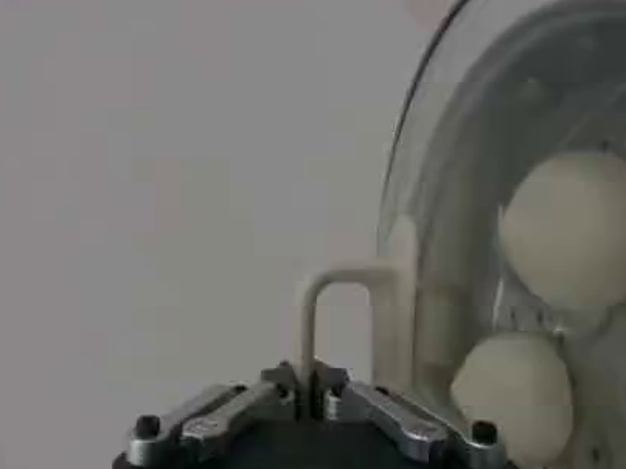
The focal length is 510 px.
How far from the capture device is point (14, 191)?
1.623 feet

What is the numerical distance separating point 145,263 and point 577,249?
0.402 metres

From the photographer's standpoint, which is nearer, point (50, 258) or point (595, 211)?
point (595, 211)

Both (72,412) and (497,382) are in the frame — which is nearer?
(497,382)

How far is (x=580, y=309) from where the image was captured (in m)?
0.250

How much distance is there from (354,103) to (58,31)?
0.315m

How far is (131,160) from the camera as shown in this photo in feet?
1.684

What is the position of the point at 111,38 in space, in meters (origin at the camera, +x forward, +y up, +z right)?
(0.515, 0.202, -0.208)

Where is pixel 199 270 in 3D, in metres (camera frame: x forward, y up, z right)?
(0.521, -0.038, -0.117)

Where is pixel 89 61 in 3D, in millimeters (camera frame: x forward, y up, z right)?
(510, 177, -229)

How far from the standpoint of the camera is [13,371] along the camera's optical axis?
1.613ft

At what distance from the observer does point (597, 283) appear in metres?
0.234

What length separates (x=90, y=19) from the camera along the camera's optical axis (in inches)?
20.18

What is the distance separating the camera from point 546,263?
24.1 centimetres

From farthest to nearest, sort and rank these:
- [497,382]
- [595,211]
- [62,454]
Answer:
[62,454] > [497,382] > [595,211]

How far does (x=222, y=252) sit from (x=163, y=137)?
133 mm

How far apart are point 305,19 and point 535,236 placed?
398 millimetres

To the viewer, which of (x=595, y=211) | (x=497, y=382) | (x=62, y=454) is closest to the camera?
(x=595, y=211)

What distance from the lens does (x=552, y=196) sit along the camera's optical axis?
241 mm

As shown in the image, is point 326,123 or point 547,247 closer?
point 547,247

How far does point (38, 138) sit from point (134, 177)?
104 millimetres

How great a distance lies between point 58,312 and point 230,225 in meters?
0.196

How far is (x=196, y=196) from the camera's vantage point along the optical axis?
1.714 ft
